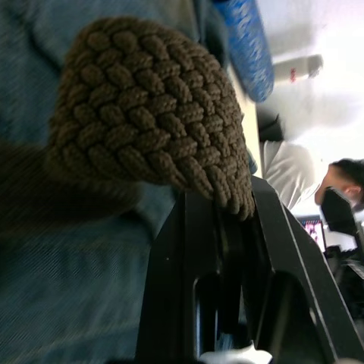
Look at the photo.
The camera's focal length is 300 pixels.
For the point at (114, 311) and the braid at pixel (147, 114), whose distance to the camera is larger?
The point at (114, 311).
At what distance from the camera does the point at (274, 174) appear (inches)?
44.0 in.
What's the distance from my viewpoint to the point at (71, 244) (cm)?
12.4 cm.
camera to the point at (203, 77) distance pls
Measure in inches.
2.5 in.
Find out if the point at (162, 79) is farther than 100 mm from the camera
No.
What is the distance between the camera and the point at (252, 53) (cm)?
58.6 cm.
